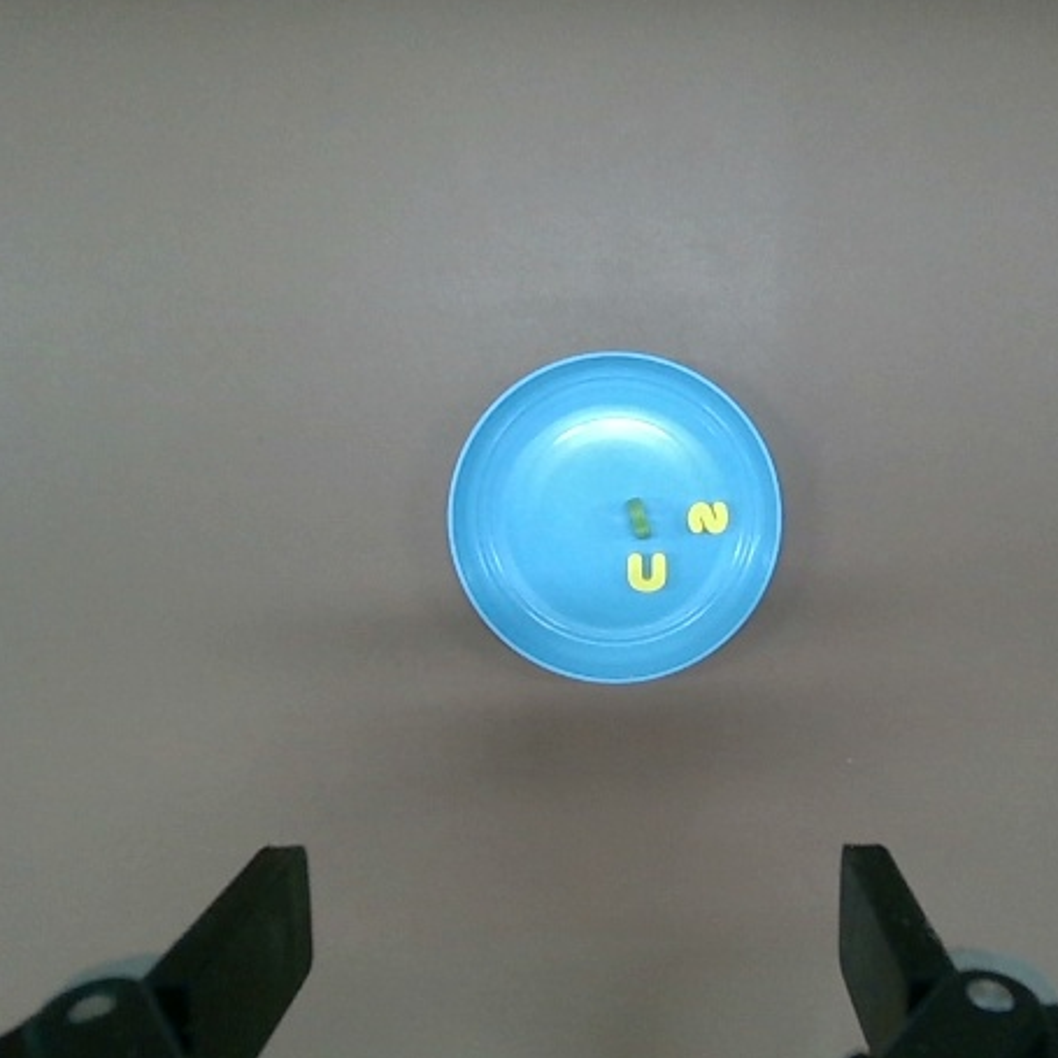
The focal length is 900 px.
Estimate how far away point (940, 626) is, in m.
0.568
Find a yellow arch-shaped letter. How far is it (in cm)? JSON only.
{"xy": [656, 582], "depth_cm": 55.3}
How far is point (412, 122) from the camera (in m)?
0.525
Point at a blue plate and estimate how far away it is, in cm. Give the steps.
Location: (615, 508)
Edges: (449, 518), (780, 518)
Apparent size = 780 - 449 = 331 px
Actual size ≈ 19.5 cm
Depth = focal length * actual size / apparent size = 900 * 19.5 / 331 = 53.0 cm
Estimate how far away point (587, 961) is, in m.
0.589
